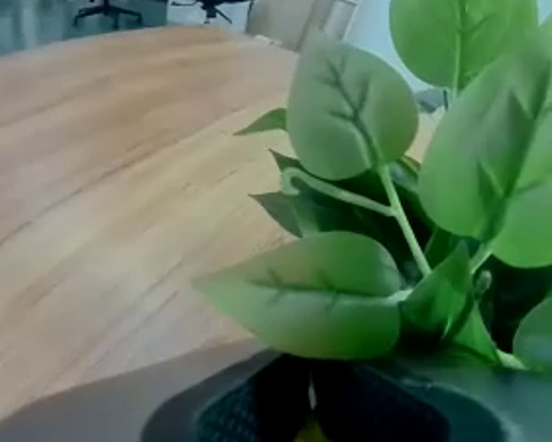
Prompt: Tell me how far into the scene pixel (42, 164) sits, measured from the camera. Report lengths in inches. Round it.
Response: Approximately 11 inches

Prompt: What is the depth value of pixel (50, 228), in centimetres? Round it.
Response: Approximately 23 centimetres

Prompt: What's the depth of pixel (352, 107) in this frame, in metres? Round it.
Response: Approximately 0.10 metres

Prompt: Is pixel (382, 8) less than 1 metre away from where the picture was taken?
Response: No

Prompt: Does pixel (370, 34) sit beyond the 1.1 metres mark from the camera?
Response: Yes

